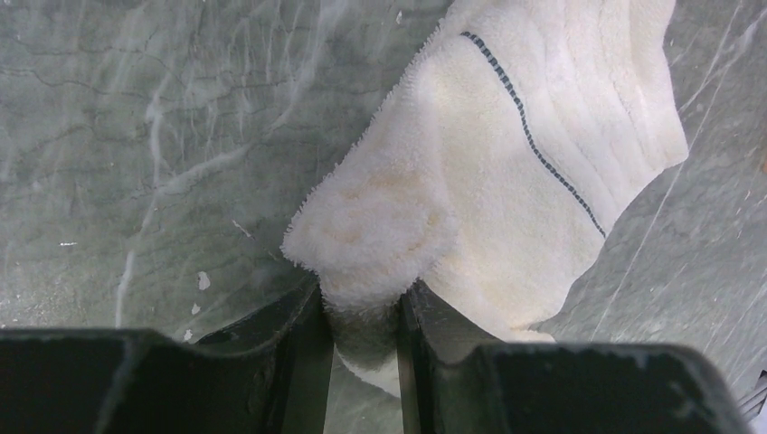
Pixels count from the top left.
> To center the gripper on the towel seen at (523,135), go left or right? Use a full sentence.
To center on the towel, the arm must translate right.
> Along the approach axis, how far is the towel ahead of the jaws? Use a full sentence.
Ignoring sideways offset, the towel is ahead of the fingertips along the gripper's pointing direction by 48 mm.
